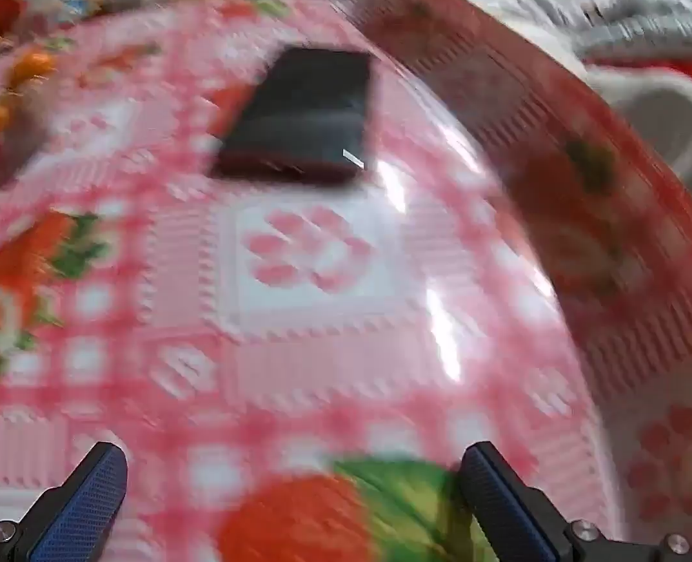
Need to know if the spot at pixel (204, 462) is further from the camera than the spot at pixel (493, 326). no
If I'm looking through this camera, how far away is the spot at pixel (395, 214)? 15.3 cm
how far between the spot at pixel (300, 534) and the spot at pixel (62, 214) 15.7 cm
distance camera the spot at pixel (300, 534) 8.5 cm
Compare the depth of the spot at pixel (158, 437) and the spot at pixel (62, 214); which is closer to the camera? the spot at pixel (158, 437)
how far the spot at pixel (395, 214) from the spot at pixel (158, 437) 11.5 cm
